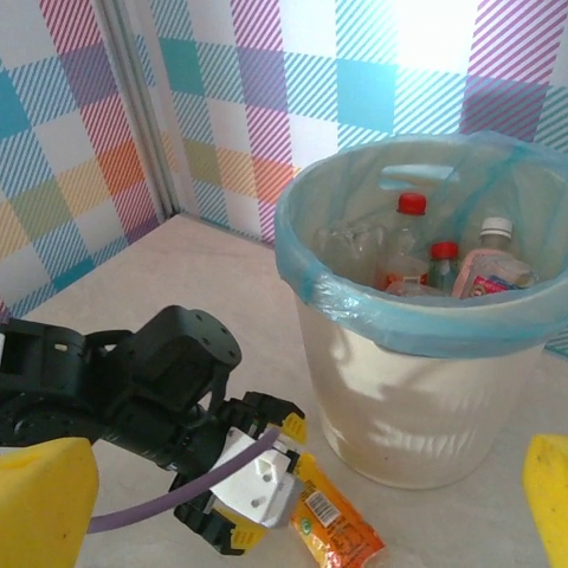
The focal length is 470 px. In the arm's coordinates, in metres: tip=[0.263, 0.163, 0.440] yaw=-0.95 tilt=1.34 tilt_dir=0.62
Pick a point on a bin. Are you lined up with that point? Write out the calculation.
Bin: pixel (437, 391)
Where the gripper would land, going straight down: below the picture
Error right in the picture: about 0.099 m
Error up in the picture: about 0.186 m
Picture right, in the arm's axes = (cos(yaw), sin(yaw)) = (cos(-0.95), sin(-0.95)) = (0.582, -0.813)
Picture up, in the arm's axes = (-sin(yaw), cos(yaw)) = (0.813, 0.582)
Move = error right * picture right + error up * picture up = 0.099 * (0.582, -0.813) + 0.186 * (0.813, 0.582) = (0.209, 0.028) m
Target = tip + move = (0.263, 0.163) + (0.209, 0.028) = (0.472, 0.191) m
Length of the move = sqrt(0.209^2 + 0.028^2) = 0.211 m
Lined up (within 0.02 m)? 0.211 >= 0.02, so no
